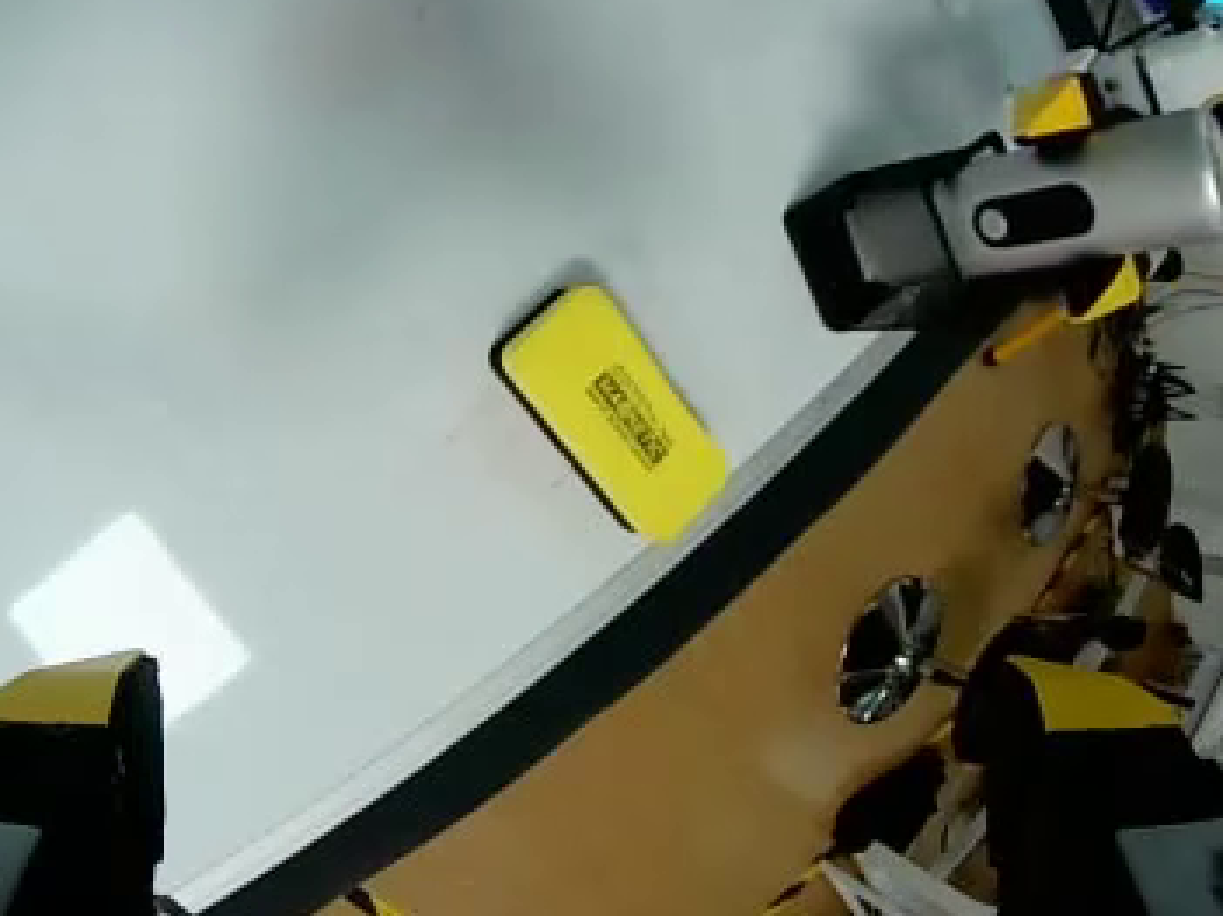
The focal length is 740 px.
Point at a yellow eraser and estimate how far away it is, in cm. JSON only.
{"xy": [576, 363], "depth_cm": 28.5}
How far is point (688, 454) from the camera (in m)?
0.306
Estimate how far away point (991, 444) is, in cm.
170.8
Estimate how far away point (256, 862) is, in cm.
25.1
